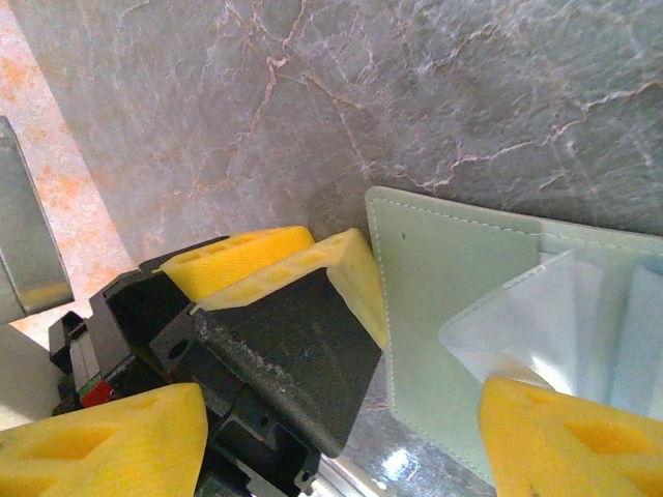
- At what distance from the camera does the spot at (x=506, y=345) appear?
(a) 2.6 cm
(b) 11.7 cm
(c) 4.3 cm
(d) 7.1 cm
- (b) 11.7 cm
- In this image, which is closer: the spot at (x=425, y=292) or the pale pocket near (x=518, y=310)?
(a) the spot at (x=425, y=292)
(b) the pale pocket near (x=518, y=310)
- (b) the pale pocket near (x=518, y=310)
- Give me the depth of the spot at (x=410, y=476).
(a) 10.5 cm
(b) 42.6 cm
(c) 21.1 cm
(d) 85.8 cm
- (c) 21.1 cm
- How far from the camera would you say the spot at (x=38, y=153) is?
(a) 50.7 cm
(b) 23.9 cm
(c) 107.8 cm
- (a) 50.7 cm
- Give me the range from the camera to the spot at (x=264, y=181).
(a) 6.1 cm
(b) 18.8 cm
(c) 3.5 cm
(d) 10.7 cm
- (b) 18.8 cm
